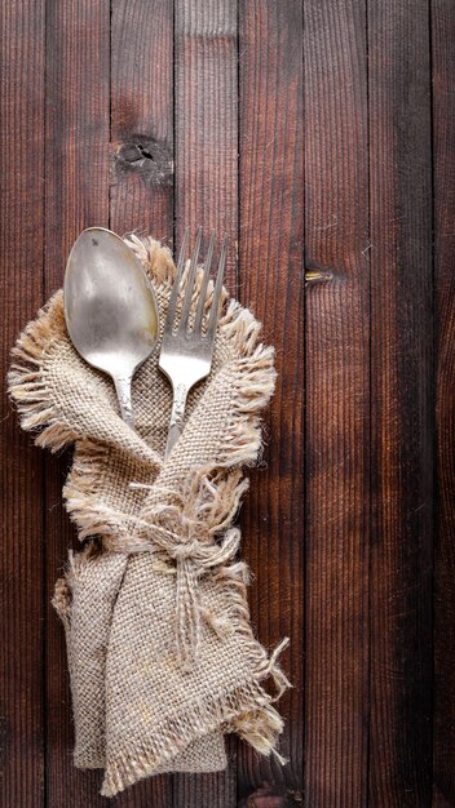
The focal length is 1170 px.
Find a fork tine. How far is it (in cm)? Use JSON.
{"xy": [217, 289], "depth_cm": 52.9}
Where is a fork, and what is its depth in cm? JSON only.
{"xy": [190, 338], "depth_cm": 53.1}
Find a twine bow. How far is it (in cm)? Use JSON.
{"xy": [195, 549], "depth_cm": 50.7}
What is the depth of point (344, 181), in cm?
56.3
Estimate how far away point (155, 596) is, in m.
0.510
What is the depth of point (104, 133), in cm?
55.7
